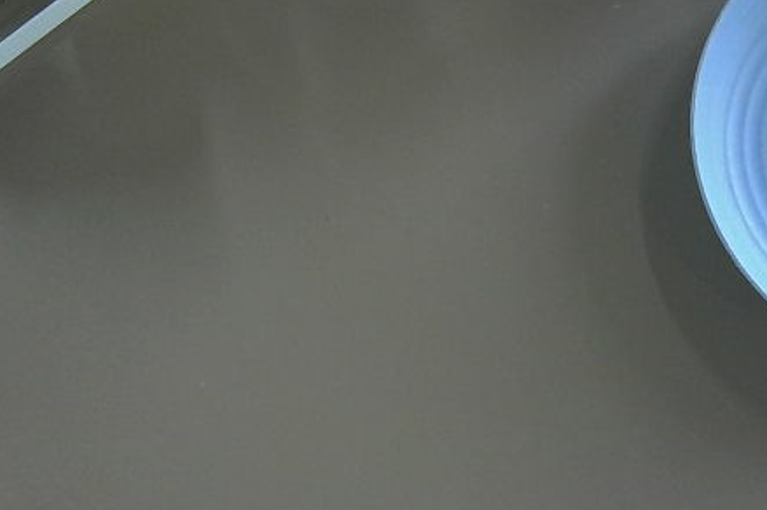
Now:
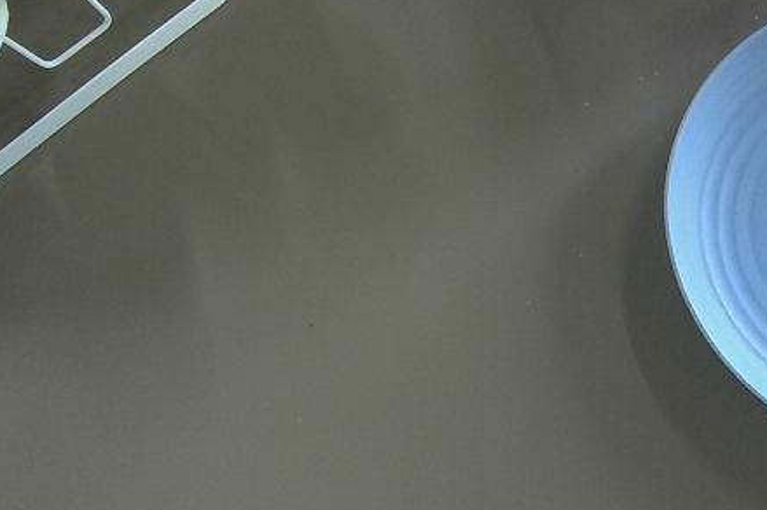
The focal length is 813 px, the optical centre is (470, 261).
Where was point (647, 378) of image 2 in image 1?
[661, 285]
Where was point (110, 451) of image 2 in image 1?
[125, 331]
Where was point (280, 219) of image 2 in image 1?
[300, 109]
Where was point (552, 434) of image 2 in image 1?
[563, 335]
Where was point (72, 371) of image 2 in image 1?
[88, 251]
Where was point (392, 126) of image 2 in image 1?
[417, 20]
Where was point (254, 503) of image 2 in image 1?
[264, 388]
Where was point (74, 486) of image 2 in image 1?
[88, 363]
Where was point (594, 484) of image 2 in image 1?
[602, 387]
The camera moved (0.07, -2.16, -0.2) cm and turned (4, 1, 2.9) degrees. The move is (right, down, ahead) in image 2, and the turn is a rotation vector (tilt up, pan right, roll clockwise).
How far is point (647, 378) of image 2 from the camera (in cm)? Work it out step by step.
In image 1: (661, 285)
Lens distortion: small
With the camera's turn undone = (661, 285) rotated by (-4, -1, -2.9) degrees = (649, 332)
Disparity in y = 332 - 378 = -46 px
Pixels from centre = 332 - 261 = 71 px
Depth = (focal length * move down - pixels from centre * move ahead) / disparity = (813 * (-2.16) - 71 * (-0.2)) / (-46) = (-1756.08 - (-14.2)) / (-46) = -1741.88 / (-46) = 37.9 cm
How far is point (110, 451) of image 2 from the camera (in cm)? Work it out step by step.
In image 1: (125, 331)
Lens distortion: small
With the camera's turn undone = (125, 331) rotated by (-4, -1, -2.9) degrees = (110, 407)
Disparity in y = 407 - 451 = -44 px
Pixels from centre = 407 - 261 = 146 px
Depth = (focal length * move down - pixels from centre * move ahead) / disparity = (813 * (-2.16) - 146 * (-0.2)) / (-44) = (-1756.08 - (-29.2)) / (-44) = -1726.88 / (-44) = 39.2 cm
